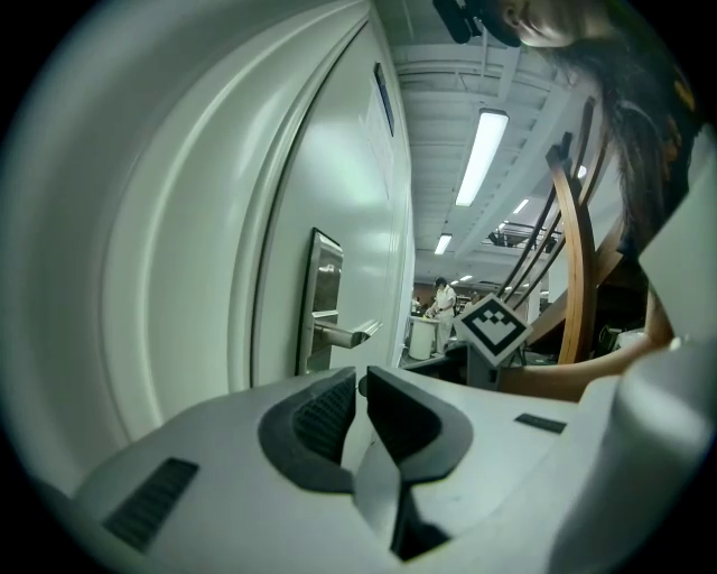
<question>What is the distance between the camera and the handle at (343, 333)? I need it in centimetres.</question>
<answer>20.1 cm.</answer>
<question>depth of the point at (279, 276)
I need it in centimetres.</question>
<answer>15.3 cm.</answer>
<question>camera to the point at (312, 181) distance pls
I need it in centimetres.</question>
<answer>17.8 cm.</answer>
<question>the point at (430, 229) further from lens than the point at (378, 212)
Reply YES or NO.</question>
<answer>YES.</answer>
